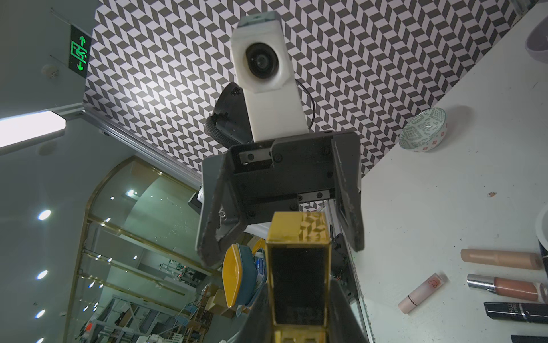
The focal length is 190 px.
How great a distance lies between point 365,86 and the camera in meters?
0.58

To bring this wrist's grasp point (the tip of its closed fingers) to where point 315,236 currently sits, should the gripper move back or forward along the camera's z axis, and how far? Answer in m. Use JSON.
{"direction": "back", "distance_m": 0.023}

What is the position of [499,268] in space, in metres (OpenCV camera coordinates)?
(0.312, 0.122, 0.280)

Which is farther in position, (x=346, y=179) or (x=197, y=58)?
(x=197, y=58)

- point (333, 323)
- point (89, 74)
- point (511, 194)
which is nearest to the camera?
point (333, 323)

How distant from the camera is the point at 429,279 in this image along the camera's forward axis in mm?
342

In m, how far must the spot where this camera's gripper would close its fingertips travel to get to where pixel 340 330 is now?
0.04

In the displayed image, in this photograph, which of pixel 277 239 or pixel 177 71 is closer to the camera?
pixel 277 239

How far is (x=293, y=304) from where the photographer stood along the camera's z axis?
0.07m

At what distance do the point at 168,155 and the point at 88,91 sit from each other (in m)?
0.26

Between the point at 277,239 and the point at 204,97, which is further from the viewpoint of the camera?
the point at 204,97

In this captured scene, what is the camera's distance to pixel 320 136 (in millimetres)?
147

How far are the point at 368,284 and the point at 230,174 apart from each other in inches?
17.11

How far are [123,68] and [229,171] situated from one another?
0.64m

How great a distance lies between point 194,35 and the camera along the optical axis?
0.50 m

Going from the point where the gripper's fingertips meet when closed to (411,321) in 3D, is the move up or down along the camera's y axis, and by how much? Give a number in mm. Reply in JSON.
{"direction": "down", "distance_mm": 185}

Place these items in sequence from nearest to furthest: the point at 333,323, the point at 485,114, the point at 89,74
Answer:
the point at 333,323, the point at 485,114, the point at 89,74

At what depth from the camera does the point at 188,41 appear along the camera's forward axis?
50.8 centimetres

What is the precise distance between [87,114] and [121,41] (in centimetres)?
22.3

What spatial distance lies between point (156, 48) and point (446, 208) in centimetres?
78.7

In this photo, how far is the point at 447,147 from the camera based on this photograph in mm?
454

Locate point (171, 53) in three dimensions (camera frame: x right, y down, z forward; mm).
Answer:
(-318, -320, 521)

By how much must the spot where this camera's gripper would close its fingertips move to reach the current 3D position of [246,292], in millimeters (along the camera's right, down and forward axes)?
(-141, 308, 551)

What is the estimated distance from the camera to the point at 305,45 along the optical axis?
1.727 feet

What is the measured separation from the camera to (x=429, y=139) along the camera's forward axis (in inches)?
18.16

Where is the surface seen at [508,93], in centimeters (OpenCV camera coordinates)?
(46.9, -17.3, 40.5)

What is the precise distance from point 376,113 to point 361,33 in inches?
8.49
